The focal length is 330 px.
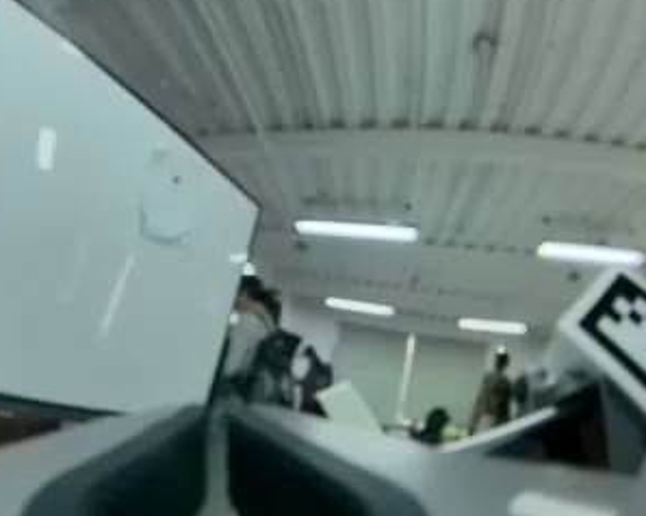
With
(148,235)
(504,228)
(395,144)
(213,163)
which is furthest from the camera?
(504,228)

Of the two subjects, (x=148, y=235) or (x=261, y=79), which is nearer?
(x=148, y=235)

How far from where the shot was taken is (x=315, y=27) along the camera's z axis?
5.717 ft

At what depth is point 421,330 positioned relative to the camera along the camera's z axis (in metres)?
5.199

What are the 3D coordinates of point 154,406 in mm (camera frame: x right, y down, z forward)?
(-491, 474, 869)

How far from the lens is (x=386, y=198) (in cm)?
347.9

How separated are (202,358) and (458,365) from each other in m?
5.345

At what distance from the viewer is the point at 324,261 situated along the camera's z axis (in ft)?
16.119

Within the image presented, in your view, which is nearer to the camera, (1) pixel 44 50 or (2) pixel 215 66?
(1) pixel 44 50

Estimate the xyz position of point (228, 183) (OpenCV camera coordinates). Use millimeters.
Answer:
(-349, -288, 1190)

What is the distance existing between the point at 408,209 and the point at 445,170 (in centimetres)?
77.1

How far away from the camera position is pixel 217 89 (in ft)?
7.364

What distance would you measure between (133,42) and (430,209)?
3.156 meters

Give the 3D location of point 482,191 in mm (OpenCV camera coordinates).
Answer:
(1517, -597, 3107)

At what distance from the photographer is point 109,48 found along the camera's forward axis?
179.1cm

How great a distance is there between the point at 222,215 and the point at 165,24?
1585mm

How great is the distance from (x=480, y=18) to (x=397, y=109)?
85.8 centimetres

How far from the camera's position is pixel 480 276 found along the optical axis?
469.0cm

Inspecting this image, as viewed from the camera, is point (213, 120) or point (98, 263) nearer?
point (98, 263)

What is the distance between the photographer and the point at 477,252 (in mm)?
4085

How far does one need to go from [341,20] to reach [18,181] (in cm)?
187.8

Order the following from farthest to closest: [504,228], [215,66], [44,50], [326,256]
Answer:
1. [326,256]
2. [504,228]
3. [215,66]
4. [44,50]

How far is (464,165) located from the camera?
9.189 feet
